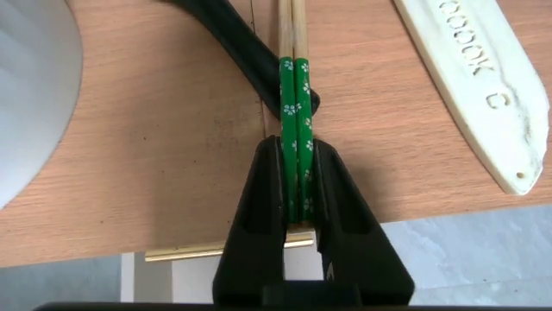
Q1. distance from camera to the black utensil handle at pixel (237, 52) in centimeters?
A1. 16

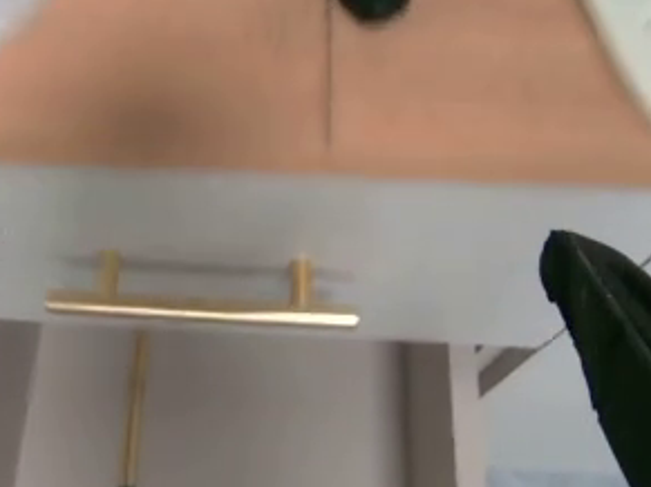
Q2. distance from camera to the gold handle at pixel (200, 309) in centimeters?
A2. 36

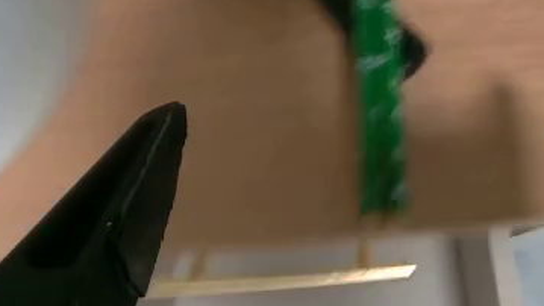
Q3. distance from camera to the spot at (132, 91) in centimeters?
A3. 20

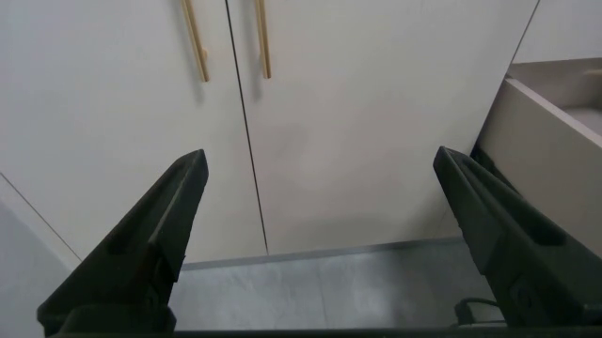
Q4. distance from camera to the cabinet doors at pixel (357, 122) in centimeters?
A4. 49

